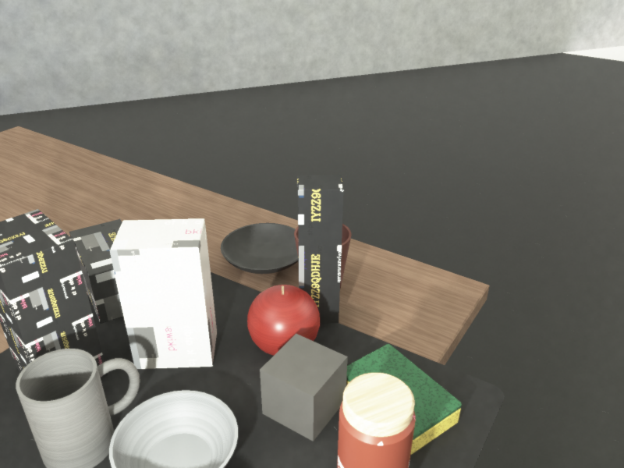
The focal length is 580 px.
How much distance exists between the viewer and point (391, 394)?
0.470 meters

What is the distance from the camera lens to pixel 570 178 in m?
2.600

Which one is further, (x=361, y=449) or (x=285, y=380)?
(x=285, y=380)

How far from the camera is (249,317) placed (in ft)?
2.139

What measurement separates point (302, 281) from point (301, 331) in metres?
0.074

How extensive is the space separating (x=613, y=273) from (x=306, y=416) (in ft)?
5.755

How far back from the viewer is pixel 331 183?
0.635m

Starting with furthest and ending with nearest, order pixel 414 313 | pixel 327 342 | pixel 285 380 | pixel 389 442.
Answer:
pixel 414 313
pixel 327 342
pixel 285 380
pixel 389 442

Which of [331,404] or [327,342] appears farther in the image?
[327,342]

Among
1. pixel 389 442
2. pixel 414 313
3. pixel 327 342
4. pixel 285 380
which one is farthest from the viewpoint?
pixel 414 313

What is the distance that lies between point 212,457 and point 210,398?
2.15 inches

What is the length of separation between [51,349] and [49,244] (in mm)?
113

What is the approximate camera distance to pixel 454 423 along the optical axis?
58.5 centimetres

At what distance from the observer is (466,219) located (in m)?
2.281

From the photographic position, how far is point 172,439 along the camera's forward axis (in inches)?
22.30

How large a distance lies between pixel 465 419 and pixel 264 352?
0.234 metres

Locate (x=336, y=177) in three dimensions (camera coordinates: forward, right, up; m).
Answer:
(0.648, 0.028, 0.064)

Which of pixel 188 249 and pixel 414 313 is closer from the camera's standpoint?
pixel 188 249

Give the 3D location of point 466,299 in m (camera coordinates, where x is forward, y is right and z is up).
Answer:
(0.767, 0.205, -0.087)

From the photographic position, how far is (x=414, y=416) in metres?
0.475

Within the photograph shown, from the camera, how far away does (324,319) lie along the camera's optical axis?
71.8 cm

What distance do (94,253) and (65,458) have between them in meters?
0.270

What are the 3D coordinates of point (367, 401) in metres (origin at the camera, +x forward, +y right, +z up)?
(0.464, 0.045, -0.135)
